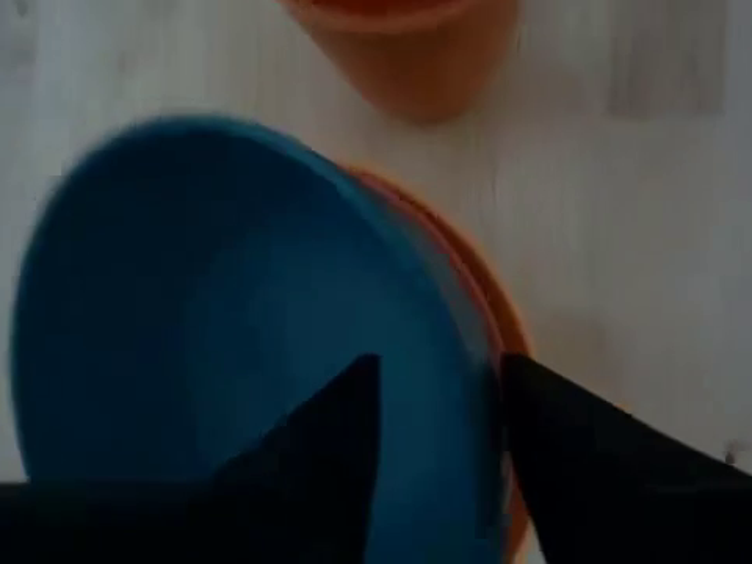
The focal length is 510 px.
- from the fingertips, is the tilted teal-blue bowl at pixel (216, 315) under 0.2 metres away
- yep
